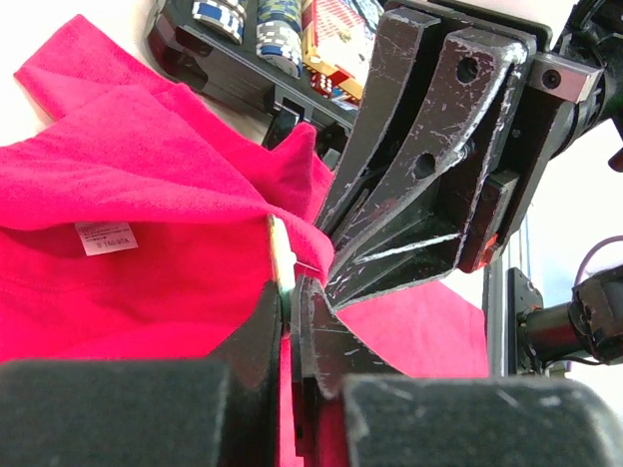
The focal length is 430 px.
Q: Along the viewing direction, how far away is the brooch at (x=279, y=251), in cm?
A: 13.6 cm
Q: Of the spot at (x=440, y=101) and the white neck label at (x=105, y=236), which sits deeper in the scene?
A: the white neck label at (x=105, y=236)
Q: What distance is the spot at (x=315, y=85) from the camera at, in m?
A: 0.343 m
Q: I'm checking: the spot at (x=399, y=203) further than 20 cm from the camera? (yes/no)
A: no
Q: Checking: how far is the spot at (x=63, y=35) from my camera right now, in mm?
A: 254 mm
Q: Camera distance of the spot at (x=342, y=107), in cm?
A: 36.8 cm
